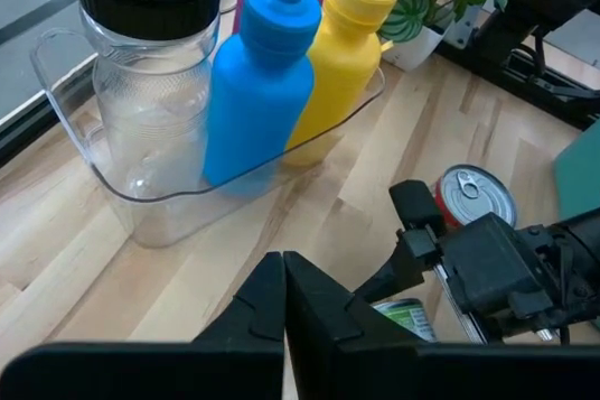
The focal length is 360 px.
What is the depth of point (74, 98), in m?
0.355
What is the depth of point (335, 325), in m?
0.064
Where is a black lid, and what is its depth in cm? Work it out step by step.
Pixel: (147, 18)
Edge pixels: (92, 18), (214, 18)
Span in the image = 214 - 92 = 122 px
Real span ≈ 5.5 cm
Distance = focal length * real span / span in the image = 360 * 5.5 / 122 = 16.2 cm
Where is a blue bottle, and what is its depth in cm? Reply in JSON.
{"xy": [263, 76], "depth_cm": 23.3}
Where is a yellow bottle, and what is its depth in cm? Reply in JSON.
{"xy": [345, 50], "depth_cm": 26.3}
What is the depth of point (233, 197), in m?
0.334
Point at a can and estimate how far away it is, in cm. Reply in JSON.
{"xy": [405, 312], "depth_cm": 24.5}
